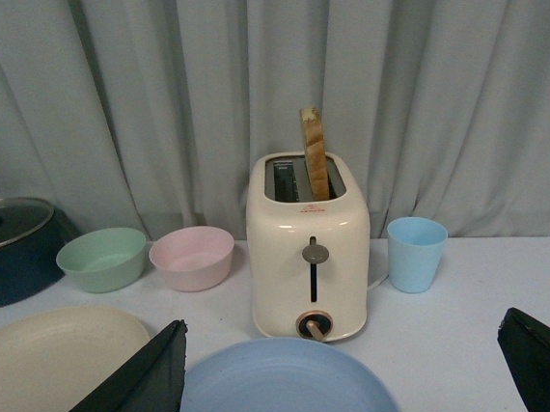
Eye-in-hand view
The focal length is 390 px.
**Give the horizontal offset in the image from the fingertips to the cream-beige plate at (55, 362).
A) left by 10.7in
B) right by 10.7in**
A

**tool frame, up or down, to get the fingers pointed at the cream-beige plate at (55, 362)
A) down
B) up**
A

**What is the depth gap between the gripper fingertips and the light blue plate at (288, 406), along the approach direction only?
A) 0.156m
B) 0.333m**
A

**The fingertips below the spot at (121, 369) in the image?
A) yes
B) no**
B

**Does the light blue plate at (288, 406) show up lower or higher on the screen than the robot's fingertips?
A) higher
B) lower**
B

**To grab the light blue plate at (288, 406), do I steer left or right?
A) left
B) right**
A

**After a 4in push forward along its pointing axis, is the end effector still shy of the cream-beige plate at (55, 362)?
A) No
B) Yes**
B

